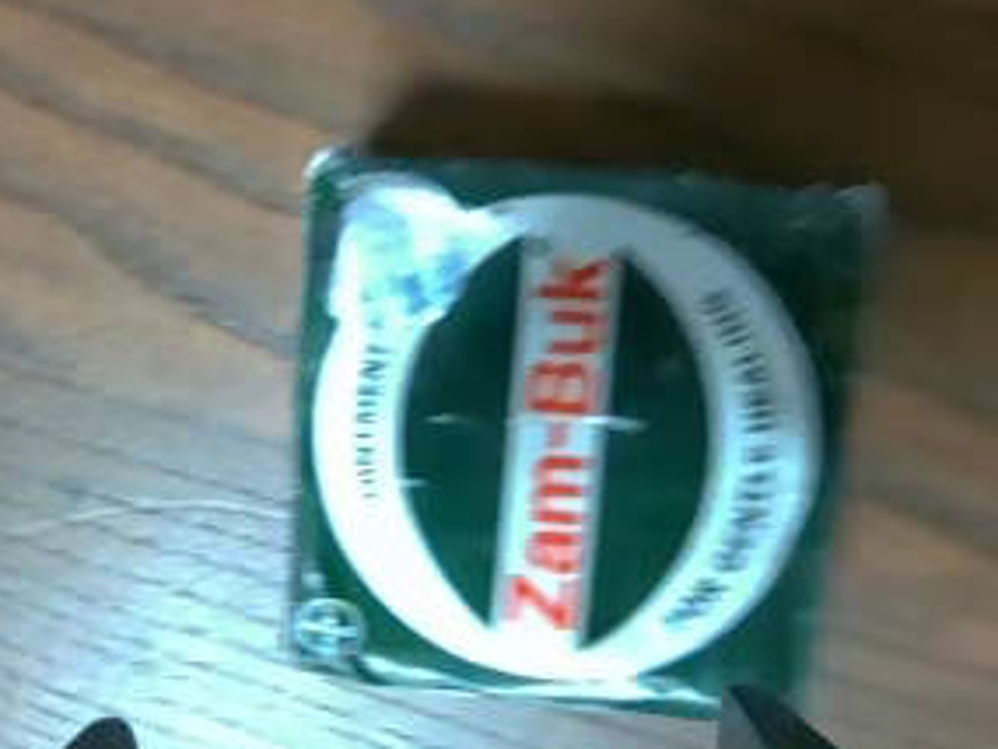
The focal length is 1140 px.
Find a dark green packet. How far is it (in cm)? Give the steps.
Pixel: (579, 323)
Edges: (299, 416), (837, 455)
Span in the image = √((837 - 299)² + (455 - 416)²) = 539 px
True span ≈ 5.9 cm
Distance from the camera = focal length × true span / span in the image = 1140 × 5.9 / 539 = 12.5 cm
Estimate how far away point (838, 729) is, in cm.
15.3
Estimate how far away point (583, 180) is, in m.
0.120
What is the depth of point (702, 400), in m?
0.121
